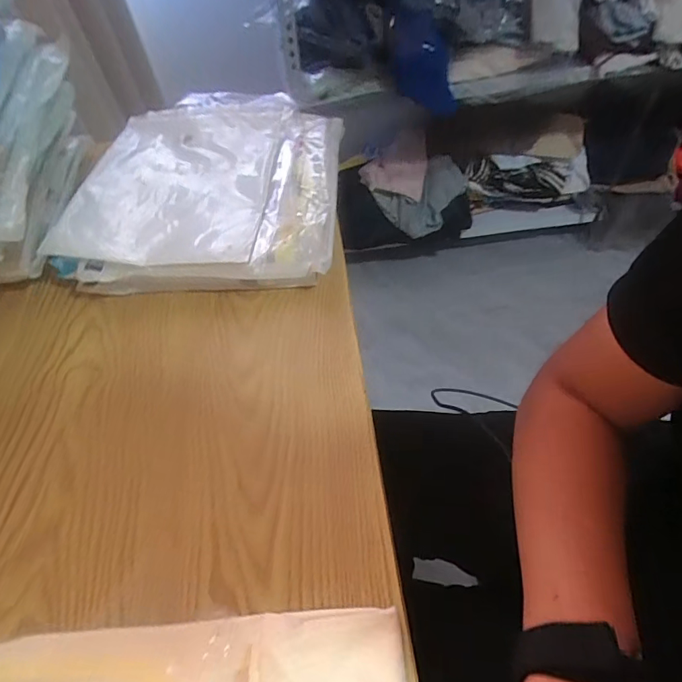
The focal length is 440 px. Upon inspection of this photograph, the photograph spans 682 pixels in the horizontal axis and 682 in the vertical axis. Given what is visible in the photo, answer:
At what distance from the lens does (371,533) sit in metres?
0.333

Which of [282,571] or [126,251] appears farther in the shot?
[126,251]

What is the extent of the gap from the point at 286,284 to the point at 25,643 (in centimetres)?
35.8

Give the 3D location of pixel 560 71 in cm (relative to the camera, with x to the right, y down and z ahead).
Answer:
(53.0, -65.0, 105.9)

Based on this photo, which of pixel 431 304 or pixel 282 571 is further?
pixel 431 304

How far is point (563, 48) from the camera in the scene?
1035mm

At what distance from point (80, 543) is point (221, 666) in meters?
0.146

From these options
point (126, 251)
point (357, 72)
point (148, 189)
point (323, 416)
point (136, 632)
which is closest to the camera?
point (136, 632)

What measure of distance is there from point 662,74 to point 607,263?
0.561 m

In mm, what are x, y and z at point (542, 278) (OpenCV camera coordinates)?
(685, -212, 1492)

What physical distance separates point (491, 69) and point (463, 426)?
0.905 m

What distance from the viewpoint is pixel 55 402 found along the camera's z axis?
16.45 inches

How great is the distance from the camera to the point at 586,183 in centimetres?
137.1

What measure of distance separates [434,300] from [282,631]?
1294 mm

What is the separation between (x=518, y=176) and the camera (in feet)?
4.412

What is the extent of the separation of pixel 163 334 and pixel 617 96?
128.7 centimetres

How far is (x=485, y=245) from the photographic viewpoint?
145.2cm

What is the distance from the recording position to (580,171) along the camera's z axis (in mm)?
1354

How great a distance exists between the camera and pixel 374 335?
1296 millimetres

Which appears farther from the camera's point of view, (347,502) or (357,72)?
(357,72)

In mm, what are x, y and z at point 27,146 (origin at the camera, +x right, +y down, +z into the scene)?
(-340, -211, 475)

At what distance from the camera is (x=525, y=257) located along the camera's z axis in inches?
58.10

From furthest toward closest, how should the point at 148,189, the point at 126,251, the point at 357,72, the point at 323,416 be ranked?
the point at 357,72 → the point at 148,189 → the point at 126,251 → the point at 323,416
